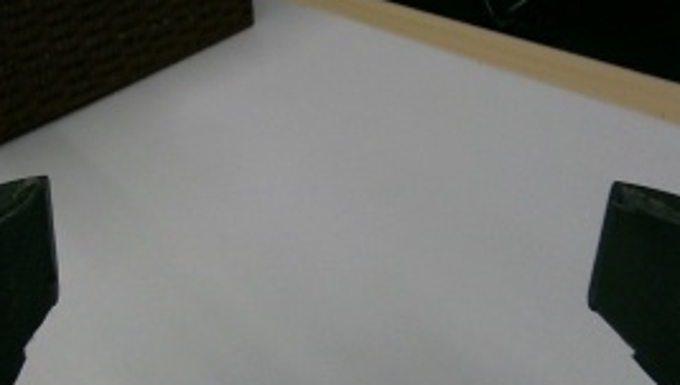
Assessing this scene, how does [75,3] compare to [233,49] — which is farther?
[233,49]

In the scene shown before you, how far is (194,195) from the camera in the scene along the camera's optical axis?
0.34 m

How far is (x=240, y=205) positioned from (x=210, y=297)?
0.229ft

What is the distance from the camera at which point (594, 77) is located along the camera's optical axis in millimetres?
482

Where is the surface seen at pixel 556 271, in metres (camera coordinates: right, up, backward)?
(0.108, -0.039, -0.300)

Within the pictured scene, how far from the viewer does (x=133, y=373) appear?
0.820 feet

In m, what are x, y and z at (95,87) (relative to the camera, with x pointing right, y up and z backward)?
(-0.195, 0.083, -0.416)

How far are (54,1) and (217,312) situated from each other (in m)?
0.26

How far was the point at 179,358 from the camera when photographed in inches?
10.10

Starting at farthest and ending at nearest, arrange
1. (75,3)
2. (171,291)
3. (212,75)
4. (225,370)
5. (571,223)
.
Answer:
(212,75), (75,3), (571,223), (171,291), (225,370)

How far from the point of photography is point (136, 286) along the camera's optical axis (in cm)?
28.7

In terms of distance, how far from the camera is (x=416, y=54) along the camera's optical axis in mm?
475

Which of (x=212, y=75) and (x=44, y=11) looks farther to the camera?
(x=212, y=75)

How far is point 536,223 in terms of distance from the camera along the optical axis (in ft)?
1.07

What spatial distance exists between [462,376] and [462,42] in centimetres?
36.9

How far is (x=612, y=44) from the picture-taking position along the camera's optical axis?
5.227 feet

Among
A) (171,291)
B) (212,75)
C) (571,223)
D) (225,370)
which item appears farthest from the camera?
(212,75)

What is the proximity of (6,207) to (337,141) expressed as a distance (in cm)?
31.6

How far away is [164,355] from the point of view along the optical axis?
257 mm

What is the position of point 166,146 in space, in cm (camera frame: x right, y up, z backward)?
(-12.3, 3.2, -38.0)

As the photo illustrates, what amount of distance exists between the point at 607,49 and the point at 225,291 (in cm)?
160.4

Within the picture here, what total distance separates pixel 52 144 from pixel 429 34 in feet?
1.19

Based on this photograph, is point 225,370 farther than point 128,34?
No
